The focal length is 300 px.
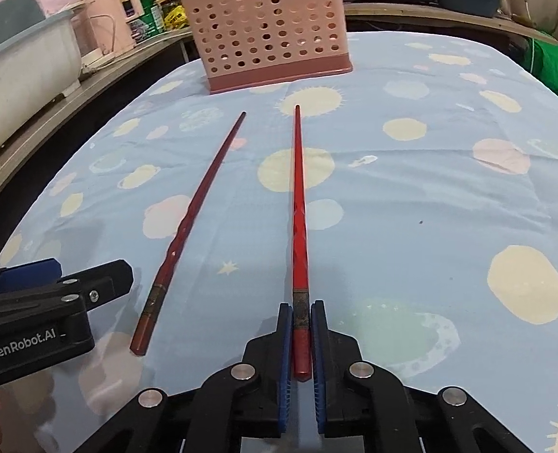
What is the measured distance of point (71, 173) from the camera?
1.032 feet

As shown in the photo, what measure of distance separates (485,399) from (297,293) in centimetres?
9.4

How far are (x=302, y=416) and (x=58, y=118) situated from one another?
19.91 inches

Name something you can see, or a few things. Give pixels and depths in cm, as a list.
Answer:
- bright red chopstick (300, 224): 16.0 cm
- pink perforated plastic caddy (270, 48): 31.1 cm
- blue planet-print tablecloth (446, 214): 14.7 cm

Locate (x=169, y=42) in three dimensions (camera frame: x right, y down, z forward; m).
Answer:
(-0.275, -0.448, 0.597)

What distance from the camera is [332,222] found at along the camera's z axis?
6.39 inches

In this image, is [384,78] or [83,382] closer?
[83,382]

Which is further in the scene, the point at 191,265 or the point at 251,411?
the point at 191,265

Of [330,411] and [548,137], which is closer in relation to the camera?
[330,411]

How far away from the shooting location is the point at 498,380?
0.084m

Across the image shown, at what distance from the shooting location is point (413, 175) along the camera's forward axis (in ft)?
0.569

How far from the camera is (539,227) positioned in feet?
0.406

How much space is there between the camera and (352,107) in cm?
24.9

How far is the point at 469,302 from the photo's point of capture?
11.1 cm

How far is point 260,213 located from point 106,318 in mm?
113

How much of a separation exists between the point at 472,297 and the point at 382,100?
203mm

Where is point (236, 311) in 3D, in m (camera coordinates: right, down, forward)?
(-0.020, 0.040, 0.137)

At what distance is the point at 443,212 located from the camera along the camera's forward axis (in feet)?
0.488
